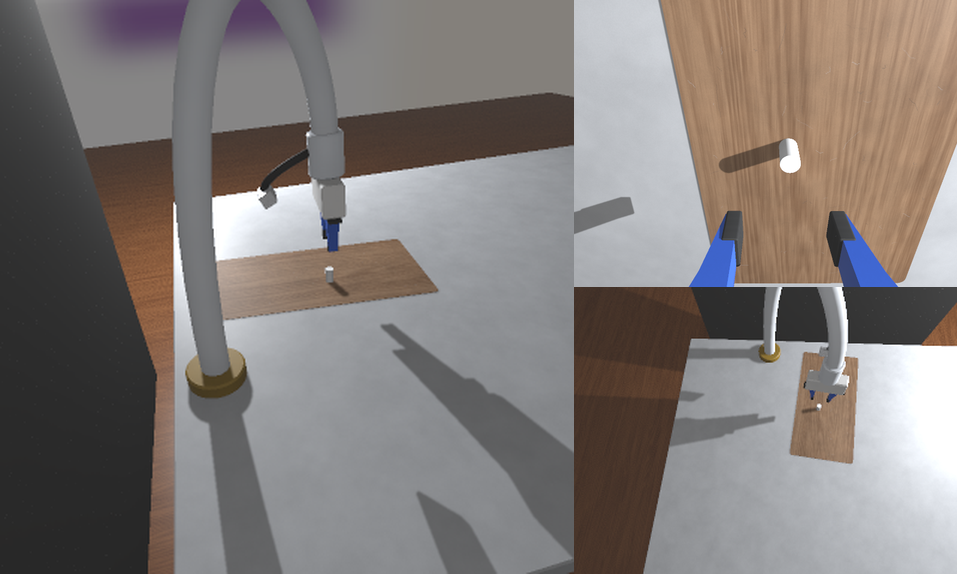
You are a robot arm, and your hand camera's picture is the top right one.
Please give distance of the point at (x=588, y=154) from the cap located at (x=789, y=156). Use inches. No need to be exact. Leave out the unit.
7
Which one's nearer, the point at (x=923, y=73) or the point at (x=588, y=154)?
point at (x=923, y=73)
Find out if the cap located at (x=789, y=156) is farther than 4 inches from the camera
Yep
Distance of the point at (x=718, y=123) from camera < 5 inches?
Nope
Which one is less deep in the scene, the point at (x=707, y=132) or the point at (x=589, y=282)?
point at (x=707, y=132)
